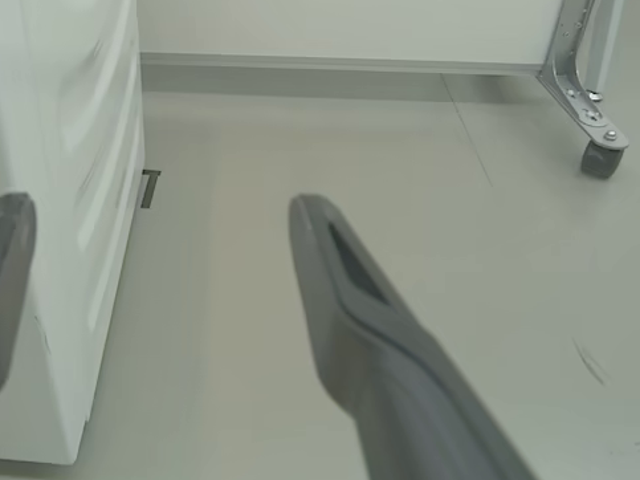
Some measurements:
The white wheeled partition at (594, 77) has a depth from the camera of 41.5 in.
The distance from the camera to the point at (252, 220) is 31.4 in.
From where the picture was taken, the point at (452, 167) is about 37.0 in away.
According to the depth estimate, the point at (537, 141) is 40.3 in from the camera.
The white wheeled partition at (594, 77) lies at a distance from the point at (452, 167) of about 10.9 in.
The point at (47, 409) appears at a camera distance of 16.9 in.
